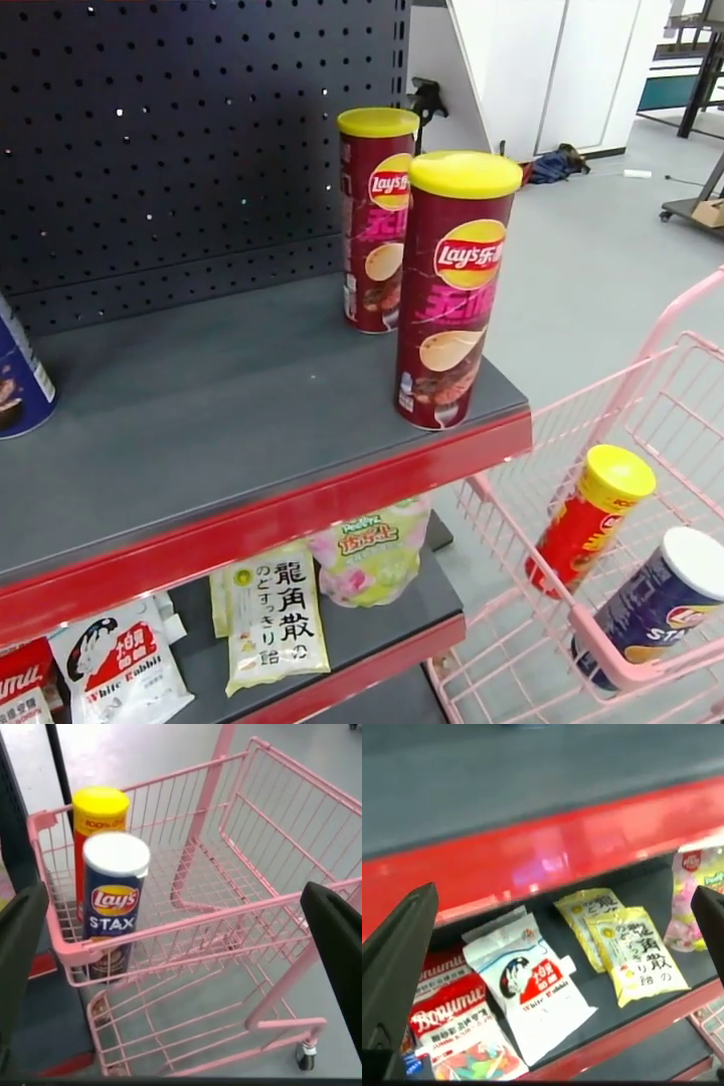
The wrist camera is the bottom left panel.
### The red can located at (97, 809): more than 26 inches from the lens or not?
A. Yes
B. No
B.

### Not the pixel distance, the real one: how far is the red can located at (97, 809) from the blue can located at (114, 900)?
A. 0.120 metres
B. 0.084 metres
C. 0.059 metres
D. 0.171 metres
A.

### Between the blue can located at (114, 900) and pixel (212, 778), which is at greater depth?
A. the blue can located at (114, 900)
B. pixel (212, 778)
B.

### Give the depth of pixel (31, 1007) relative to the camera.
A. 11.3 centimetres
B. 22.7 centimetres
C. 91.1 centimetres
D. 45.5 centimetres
C.

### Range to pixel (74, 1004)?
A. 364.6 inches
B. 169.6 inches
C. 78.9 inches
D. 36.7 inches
D.

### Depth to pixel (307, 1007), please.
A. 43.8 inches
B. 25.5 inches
A.

